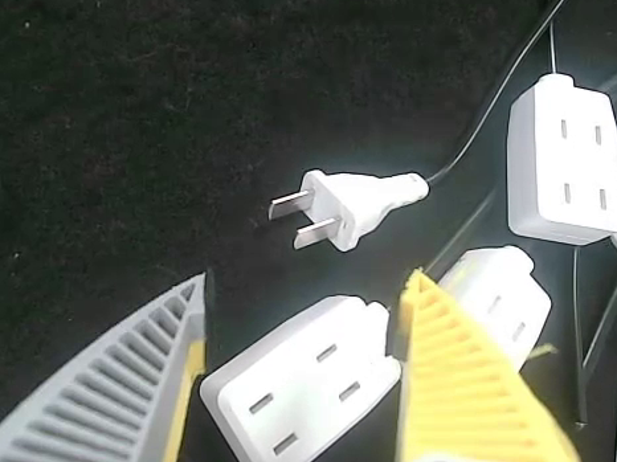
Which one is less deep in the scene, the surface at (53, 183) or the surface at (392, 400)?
surface at (53, 183)
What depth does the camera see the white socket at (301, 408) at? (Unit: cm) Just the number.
15
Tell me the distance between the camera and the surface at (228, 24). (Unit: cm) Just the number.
16
